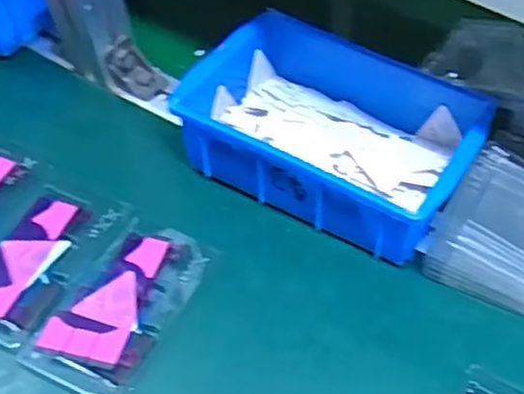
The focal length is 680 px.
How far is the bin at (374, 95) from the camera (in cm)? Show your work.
Opposite edges: (188, 70), (453, 192)
Physical span ≈ 21.6 cm
Span in the image = √((453 − 188)² + (192 − 70)²) = 292 px
Depth = focal length × physical span / span in the image = 680 × 21.6 / 292 = 50.3 cm
